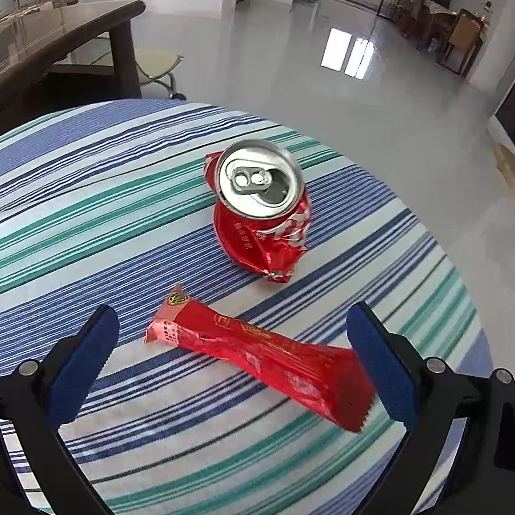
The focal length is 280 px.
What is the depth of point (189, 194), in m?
0.217
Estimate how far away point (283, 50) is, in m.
1.558
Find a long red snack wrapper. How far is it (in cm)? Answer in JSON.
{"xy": [327, 378], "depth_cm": 11.0}
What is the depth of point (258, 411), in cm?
13.8
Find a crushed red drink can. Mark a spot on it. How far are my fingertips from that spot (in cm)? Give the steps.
Where the fingertips would meet: at (232, 305), depth ~ 13.1 cm
Crushed red drink can: at (263, 205), depth ~ 15.9 cm
Forward = object depth - fingertip depth = 15.9 - 13.1 = 2.8 cm
Right of the fingertips ~ 1.7 cm
Down from the fingertips ~ -4.9 cm
Total distance = sqrt(forward**2 + right**2 + down**2) = sqrt(2.8**2 + 1.7**2 + (-4.9)**2) = 5.9 cm
